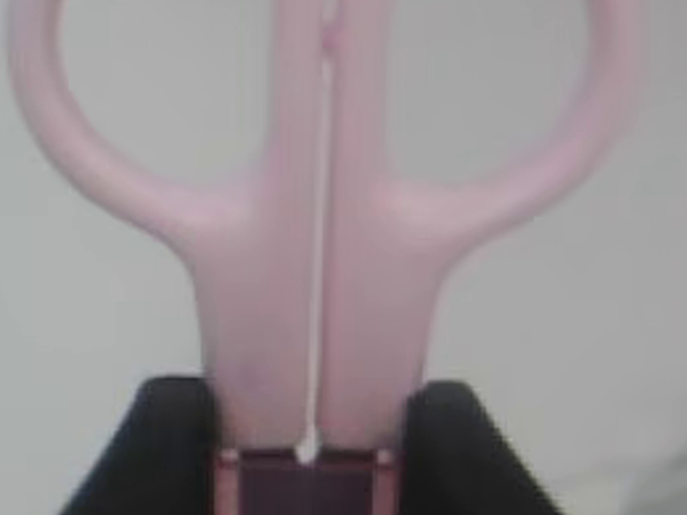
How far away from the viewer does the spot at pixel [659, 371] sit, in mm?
Roughly 455 mm from the viewpoint.
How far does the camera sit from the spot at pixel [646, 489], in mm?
Close to 408 mm.
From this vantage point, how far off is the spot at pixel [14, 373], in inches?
17.0 in, roughly.
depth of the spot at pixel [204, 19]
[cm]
The camera is 68.0 cm from the spot at pixel [204, 19].
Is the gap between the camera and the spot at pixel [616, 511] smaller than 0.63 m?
yes
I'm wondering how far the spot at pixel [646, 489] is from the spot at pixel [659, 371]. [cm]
approx 5.9 cm
